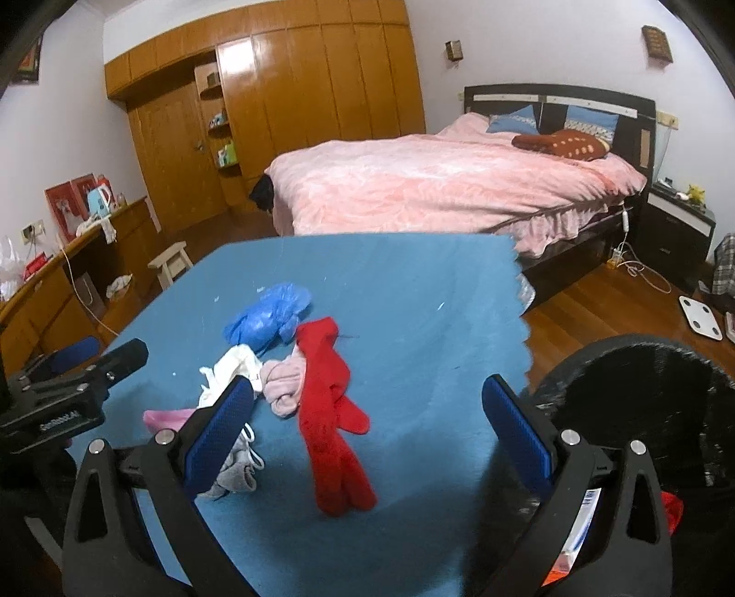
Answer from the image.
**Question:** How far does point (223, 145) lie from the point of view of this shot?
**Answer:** Depth: 250.0 cm.

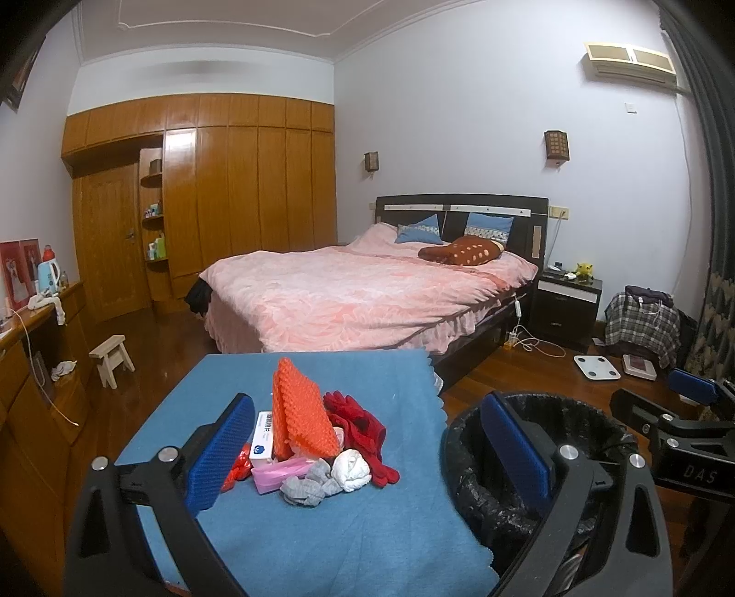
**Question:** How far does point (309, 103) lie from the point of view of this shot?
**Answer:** Depth: 296.0 cm.

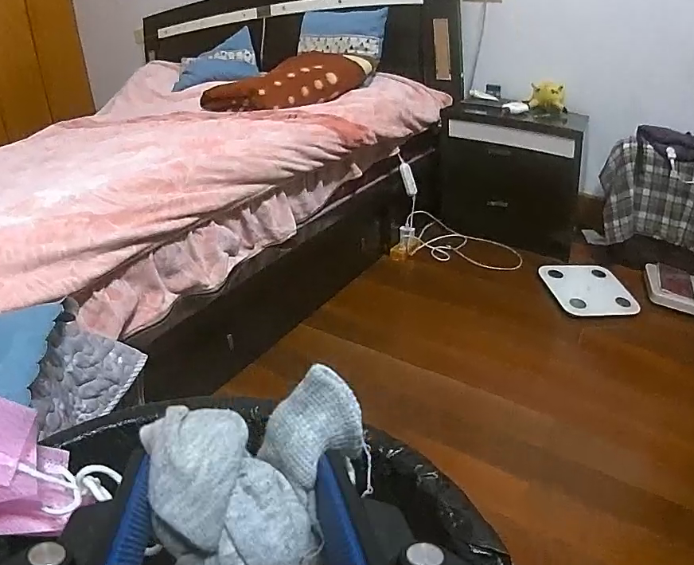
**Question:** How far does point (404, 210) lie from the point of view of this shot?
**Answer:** Depth: 165.0 cm.

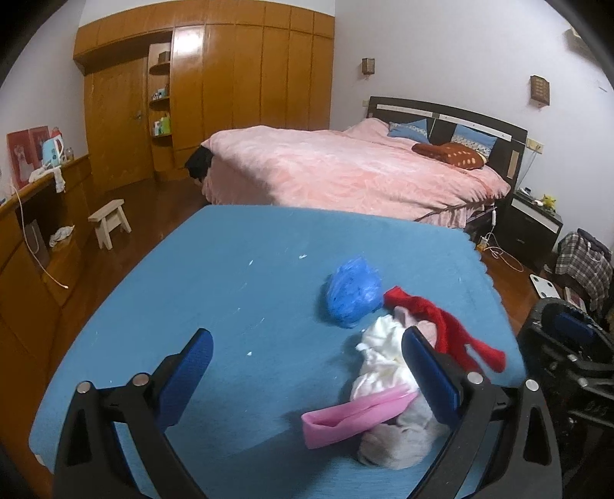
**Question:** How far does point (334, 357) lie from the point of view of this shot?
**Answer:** Depth: 21.0 cm.

